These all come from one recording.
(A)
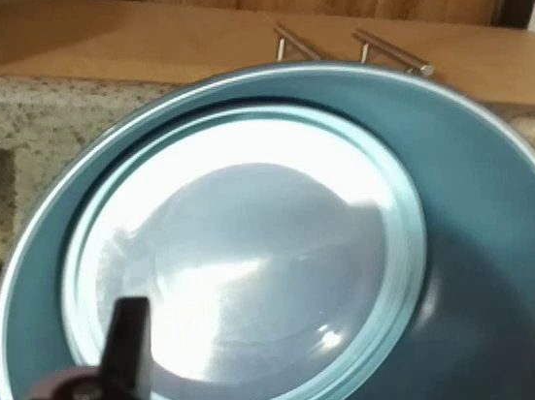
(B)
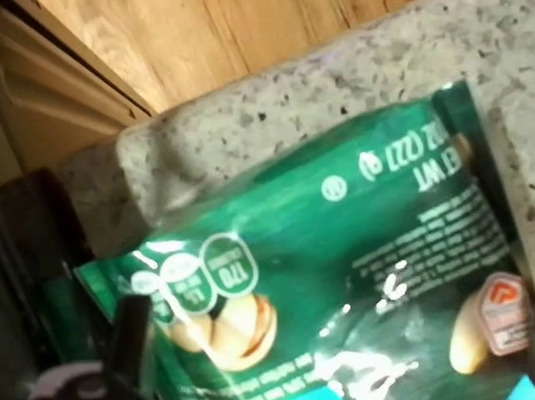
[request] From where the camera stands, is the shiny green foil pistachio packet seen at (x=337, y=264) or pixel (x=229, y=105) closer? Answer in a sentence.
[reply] Looking at the shiny green foil pistachio packet seen at (x=337, y=264) and pixel (x=229, y=105), what sits nearer the lens is the shiny green foil pistachio packet seen at (x=337, y=264).
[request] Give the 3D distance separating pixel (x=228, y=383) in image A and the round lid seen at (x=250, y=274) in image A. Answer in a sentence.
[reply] The direct distance between pixel (x=228, y=383) in image A and the round lid seen at (x=250, y=274) in image A works out to 2.9 inches.
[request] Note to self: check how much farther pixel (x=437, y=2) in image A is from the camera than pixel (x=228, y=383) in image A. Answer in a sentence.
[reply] Pixel (x=437, y=2) in image A is more remote from the camera than pixel (x=228, y=383) in image A by 32.8 inches.
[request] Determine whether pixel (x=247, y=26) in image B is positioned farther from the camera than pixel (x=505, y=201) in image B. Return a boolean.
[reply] true
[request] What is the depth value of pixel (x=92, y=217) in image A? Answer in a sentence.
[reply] As far as I can tell, pixel (x=92, y=217) in image A is 14.4 inches from the camera.
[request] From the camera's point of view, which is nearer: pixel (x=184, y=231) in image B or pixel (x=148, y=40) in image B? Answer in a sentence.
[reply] Pixel (x=184, y=231) in image B and pixel (x=148, y=40) in image B differ in depth, and the closer of them is pixel (x=184, y=231) in image B.
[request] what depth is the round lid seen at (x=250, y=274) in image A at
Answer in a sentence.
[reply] The round lid seen at (x=250, y=274) in image A appears at a camera distance of 17.3 inches.
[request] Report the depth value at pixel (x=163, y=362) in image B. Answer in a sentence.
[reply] Pixel (x=163, y=362) in image B has a depth from the camera of 6.8 inches.
